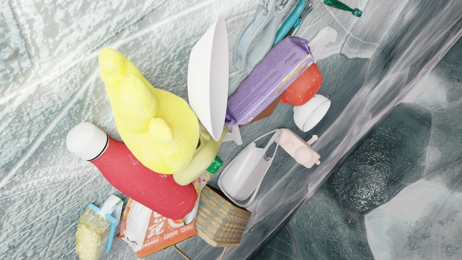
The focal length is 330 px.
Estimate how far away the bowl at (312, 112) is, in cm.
93.0
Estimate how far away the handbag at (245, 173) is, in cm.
88.4
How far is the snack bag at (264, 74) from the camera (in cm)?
59.9
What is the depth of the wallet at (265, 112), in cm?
76.5
